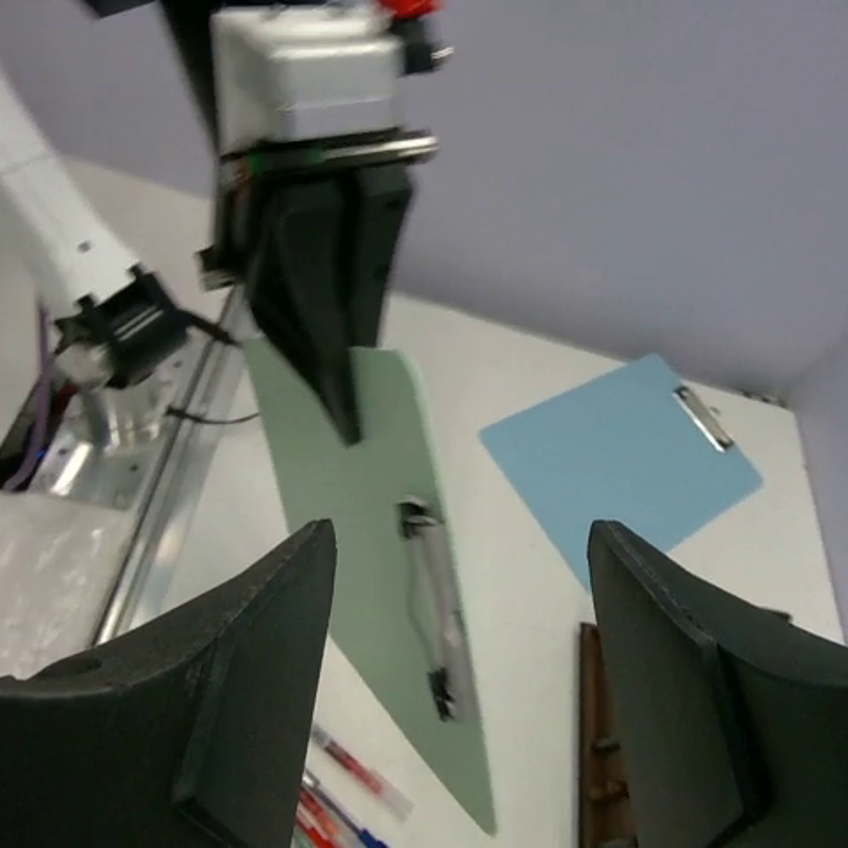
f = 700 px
1. How far back from the lens is the green board at x=364, y=566?
(a) 75.8 cm
(b) 34.9 cm
(c) 165.0 cm
(d) 16.0 cm
b
2. Please say whether the green board at x=364, y=566 lies to the right of the robot's hand.
(a) Yes
(b) No
b
